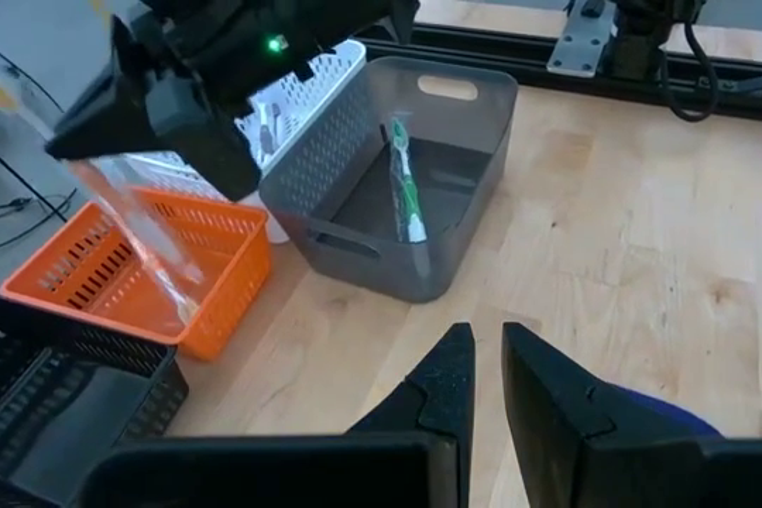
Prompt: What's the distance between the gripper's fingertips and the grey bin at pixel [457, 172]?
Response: I estimate 12.7 in.

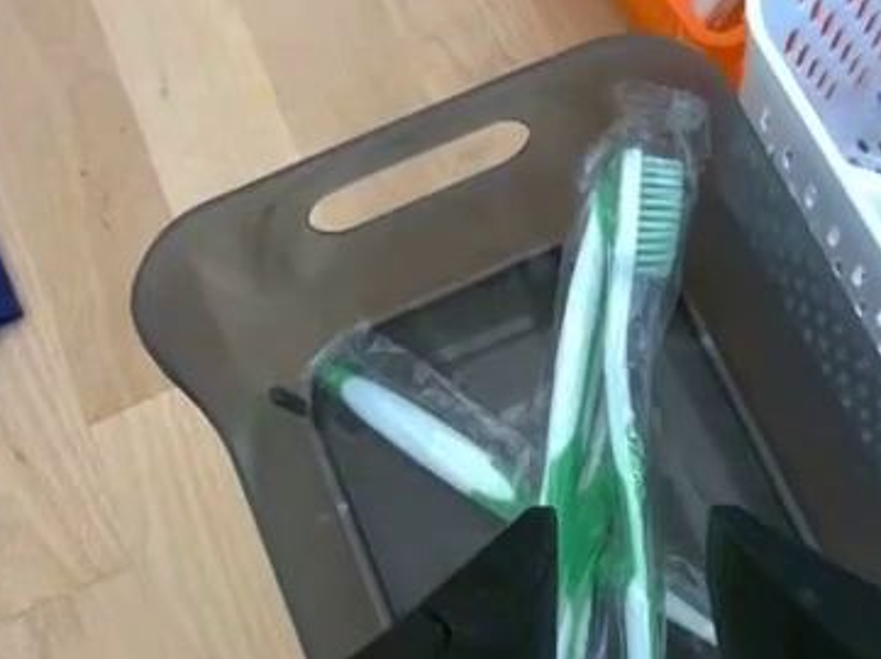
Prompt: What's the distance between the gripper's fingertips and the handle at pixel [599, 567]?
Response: I estimate 3.9 in.

